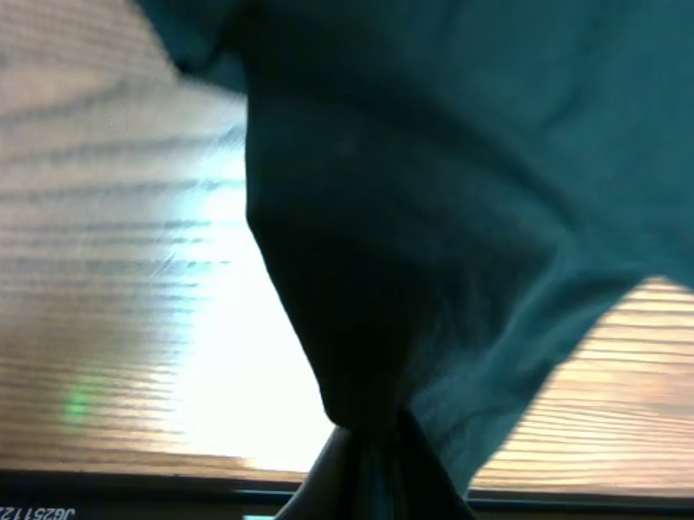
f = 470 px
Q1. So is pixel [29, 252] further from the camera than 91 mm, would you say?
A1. yes

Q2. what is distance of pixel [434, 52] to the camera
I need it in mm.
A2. About 131 mm.

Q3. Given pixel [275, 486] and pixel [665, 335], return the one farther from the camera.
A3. It would be pixel [275, 486].

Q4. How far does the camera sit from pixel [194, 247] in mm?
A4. 171 mm or so.

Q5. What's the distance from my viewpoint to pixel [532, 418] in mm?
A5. Pixel [532, 418] sits about 243 mm away.

